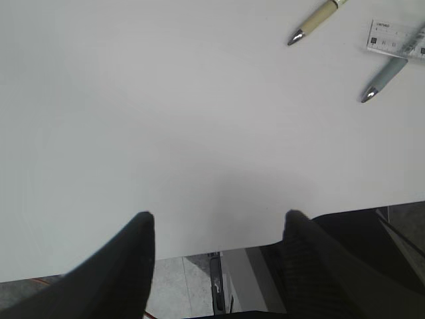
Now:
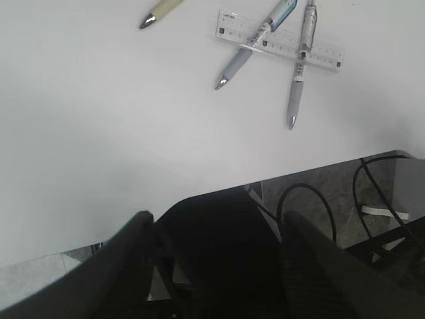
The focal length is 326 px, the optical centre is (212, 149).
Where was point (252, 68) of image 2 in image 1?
[406, 78]
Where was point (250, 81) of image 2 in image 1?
[403, 92]
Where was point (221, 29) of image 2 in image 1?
[373, 39]
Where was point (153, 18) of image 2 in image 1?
[301, 35]
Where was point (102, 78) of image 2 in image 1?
[250, 93]
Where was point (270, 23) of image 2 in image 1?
out of view
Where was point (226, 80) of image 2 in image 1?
[375, 93]
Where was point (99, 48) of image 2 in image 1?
[249, 65]
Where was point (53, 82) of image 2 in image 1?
[209, 98]
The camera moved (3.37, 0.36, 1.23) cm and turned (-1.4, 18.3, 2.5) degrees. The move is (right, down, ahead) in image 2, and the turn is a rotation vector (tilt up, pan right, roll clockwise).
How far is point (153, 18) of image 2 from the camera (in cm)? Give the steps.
In image 1: (301, 35)
Lens distortion: small
Without the rotation = (301, 35) rotated by (1.4, -18.3, -2.5) degrees = (190, 28)
Shift in x = 190 - 153 = 37 px
Pixels from centre = 190 - 212 = -22 px
Depth = (focal length × move right - pixels from centre × move ahead) / shift = (326 × 3.37 - (-22) × 1.23) / 37 = (1098.62 - (-27.06)) / 37 = 1125.68 / 37 = 30.4 cm
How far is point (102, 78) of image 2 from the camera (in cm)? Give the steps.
In image 1: (250, 93)
Lens distortion: small
Without the rotation = (250, 93) rotated by (1.4, -18.3, -2.5) degrees = (142, 84)
Shift in x = 142 - 102 = 40 px
Pixels from centre = 142 - 212 = -70 px
Depth = (focal length × move right - pixels from centre × move ahead) / shift = (326 × 3.37 - (-70) × 1.23) / 40 = (1098.62 - (-86.1)) / 40 = 1184.72 / 40 = 29.6 cm
